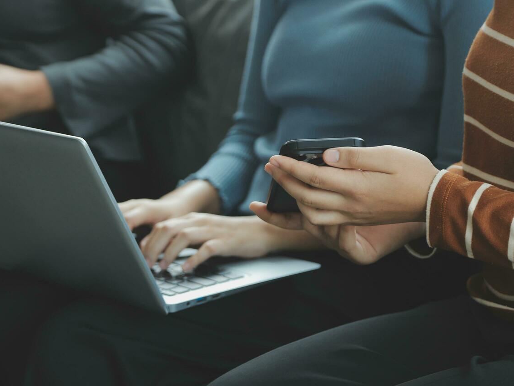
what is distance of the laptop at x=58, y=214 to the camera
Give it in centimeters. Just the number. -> 102.6
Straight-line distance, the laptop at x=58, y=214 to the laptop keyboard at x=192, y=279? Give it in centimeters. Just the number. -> 17.7
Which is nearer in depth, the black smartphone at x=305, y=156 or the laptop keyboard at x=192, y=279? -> black smartphone
